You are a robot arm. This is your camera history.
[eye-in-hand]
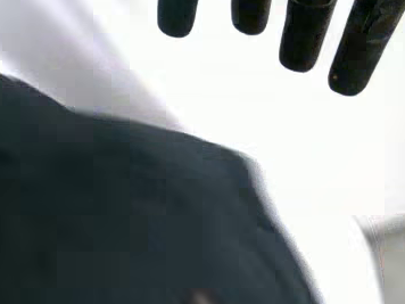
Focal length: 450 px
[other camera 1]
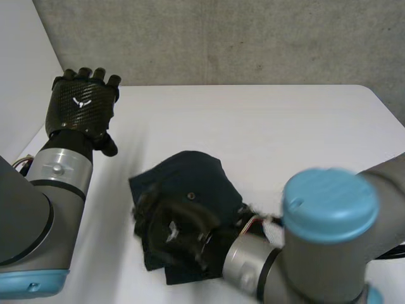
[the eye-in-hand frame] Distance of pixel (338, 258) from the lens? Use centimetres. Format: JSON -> {"answer_cm": 71.9}
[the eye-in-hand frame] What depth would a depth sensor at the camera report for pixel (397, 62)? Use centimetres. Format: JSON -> {"answer_cm": 65.4}
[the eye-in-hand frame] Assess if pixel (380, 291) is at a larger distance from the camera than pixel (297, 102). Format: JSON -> {"answer": true}
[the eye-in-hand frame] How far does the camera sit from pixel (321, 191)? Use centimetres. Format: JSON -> {"answer_cm": 80.3}
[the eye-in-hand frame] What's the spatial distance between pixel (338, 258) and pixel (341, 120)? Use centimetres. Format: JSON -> {"answer_cm": 21.7}
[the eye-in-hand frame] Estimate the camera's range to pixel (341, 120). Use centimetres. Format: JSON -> {"answer_cm": 73.1}
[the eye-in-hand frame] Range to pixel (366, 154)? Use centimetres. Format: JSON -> {"answer_cm": 77.6}
